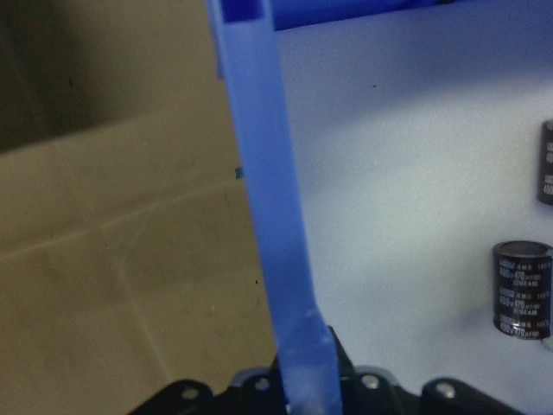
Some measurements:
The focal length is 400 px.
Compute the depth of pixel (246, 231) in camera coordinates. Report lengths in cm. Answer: Approximately 38.3 centimetres
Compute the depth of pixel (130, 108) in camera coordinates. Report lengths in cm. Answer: Approximately 34.0 centimetres
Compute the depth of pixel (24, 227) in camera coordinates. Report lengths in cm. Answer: Approximately 34.5 centimetres
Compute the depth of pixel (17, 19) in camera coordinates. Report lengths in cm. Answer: Approximately 31.0 centimetres
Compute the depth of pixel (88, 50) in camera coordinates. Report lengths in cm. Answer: Approximately 32.4 centimetres
